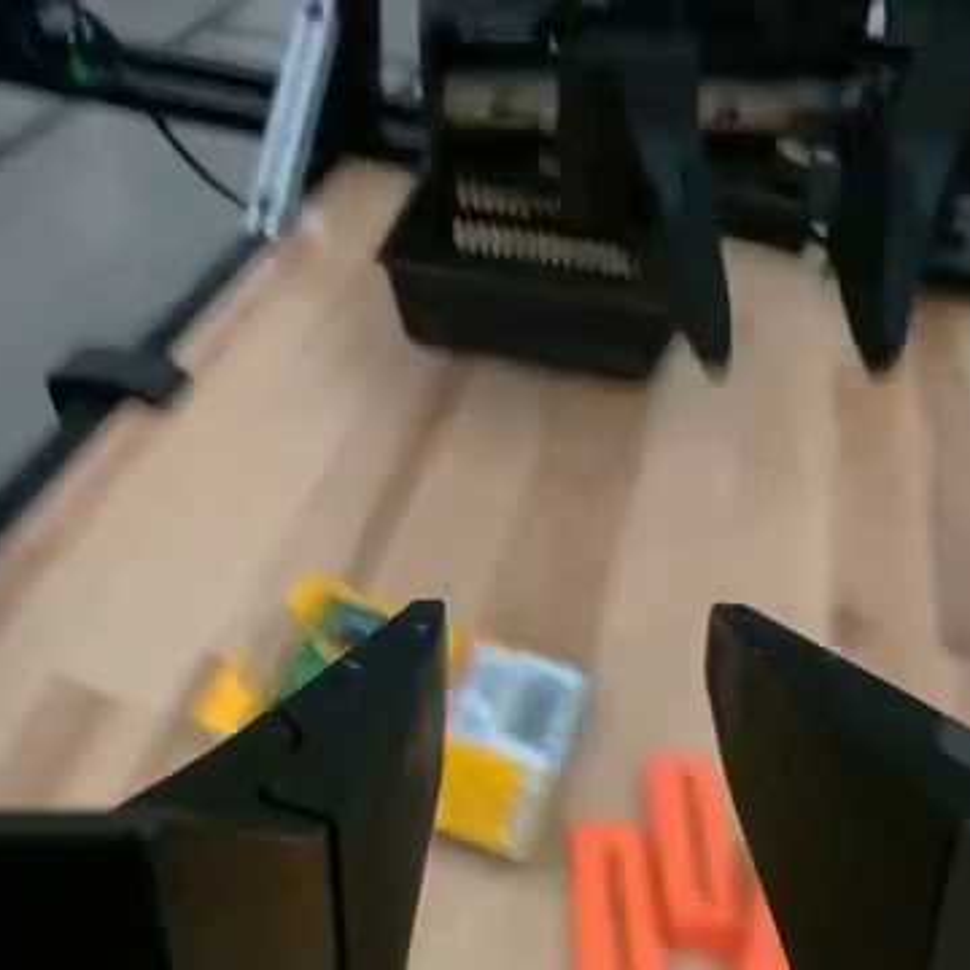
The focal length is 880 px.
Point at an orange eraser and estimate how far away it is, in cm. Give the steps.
Location: (623, 901)
Opposite edges: (573, 898), (651, 894)
Size in pixels = √((651 − 573)² + (898 − 894)²) = 78 px
Real size ≈ 2.3 cm
Distance = focal length × real size ÷ size in pixels = 880 × 2.3 ÷ 78 = 25.9 cm
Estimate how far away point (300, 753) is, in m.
0.068
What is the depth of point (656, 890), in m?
0.265
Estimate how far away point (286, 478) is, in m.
0.376
